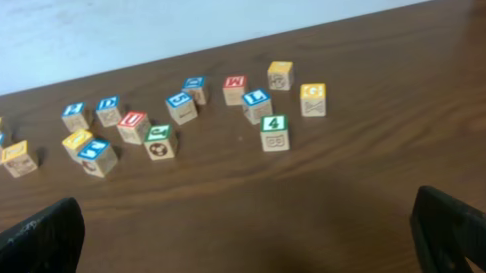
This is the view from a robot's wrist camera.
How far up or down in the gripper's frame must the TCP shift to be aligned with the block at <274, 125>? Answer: Down: 10.2 cm
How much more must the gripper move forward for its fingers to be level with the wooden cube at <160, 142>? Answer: 25.7 cm
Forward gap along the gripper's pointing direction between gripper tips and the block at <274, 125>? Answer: 25.2 cm
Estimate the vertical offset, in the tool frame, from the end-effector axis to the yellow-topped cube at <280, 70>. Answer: Down: 7.6 cm
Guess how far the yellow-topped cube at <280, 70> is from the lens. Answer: 46.1 cm
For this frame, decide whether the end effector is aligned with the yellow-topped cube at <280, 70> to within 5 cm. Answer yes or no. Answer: No
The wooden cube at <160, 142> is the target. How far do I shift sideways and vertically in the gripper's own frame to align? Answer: Left: 9.6 cm, down: 12.8 cm
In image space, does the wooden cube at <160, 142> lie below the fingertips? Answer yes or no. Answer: No
